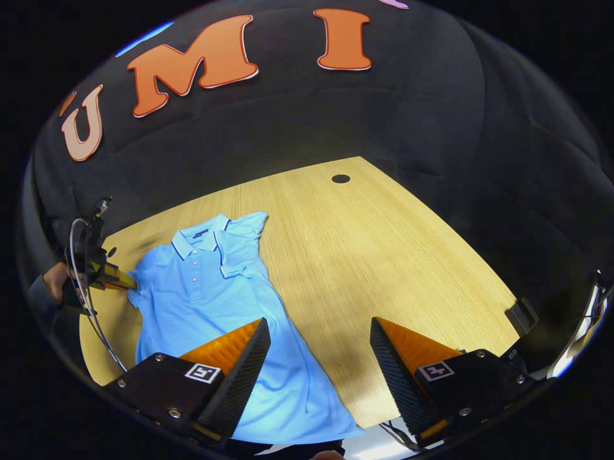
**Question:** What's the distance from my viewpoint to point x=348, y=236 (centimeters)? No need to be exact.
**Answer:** Somewhere near 38 cm.

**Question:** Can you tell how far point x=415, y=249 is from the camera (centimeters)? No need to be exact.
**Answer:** Around 32 cm.

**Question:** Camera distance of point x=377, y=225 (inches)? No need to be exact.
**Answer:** Close to 15 in.

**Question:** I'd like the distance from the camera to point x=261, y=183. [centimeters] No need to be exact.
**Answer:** Close to 62 cm.

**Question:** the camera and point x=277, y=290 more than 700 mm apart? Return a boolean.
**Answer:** false

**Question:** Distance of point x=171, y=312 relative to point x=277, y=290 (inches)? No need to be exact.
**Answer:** About 9 in.

